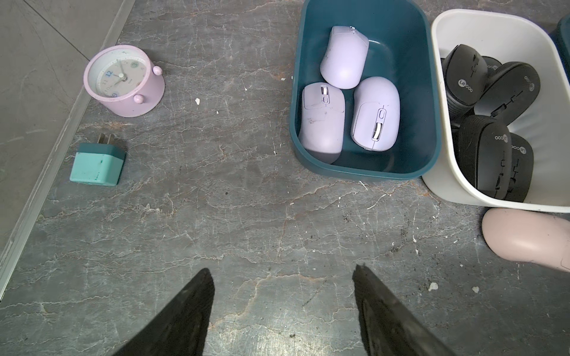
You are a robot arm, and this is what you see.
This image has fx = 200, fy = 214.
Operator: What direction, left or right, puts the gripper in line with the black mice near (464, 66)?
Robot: Right.
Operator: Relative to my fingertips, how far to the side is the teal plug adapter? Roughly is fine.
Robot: Left 22 cm.
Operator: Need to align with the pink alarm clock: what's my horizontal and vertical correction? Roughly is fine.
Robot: Left 22 cm, then up 7 cm.
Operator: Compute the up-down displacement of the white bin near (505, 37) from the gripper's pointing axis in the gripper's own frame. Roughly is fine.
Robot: Up 12 cm.
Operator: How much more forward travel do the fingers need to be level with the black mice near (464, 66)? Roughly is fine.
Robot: Roughly 21 cm.
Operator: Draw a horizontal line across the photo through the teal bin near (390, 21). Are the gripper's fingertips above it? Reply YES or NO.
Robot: NO.
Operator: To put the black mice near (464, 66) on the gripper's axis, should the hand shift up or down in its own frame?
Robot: Up.
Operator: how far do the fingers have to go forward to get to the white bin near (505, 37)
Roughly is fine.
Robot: Roughly 27 cm.
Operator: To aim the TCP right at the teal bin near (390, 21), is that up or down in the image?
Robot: Up.
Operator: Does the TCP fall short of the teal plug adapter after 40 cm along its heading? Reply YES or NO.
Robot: NO.
